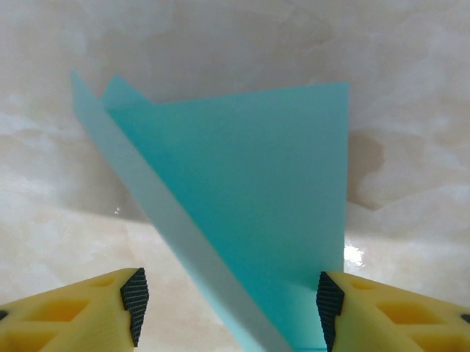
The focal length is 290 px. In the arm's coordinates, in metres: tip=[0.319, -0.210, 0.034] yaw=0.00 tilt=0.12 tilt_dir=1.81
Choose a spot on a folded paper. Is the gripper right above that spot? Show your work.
Folded paper: at (250, 198)
Where the gripper would land: (234, 252)
Gap right in the picture ≈ 0.006 m
Gap up in the picture ≈ 0.022 m
Picture right, in the arm's axes = (cos(yaw), sin(yaw)) = (cos(0.00), sin(0.00)) = (1.000, 0.000)
Picture up, in the arm's axes = (-sin(yaw), cos(yaw)) = (0.000, 1.000)
Move = gap right · picture right + gap up · picture up = 0.006 · (1.000, 0.000) + 0.022 · (0.000, 1.000) = (0.006, 0.022) m
Goal = tip + move = (0.319, -0.210) + (0.006, 0.022) = (0.325, -0.188) m
Length of the move = √(0.006² + 0.022²) = 0.023 m
Lined up (within 0.02 m)? 0.023 ≥ 0.02, so no
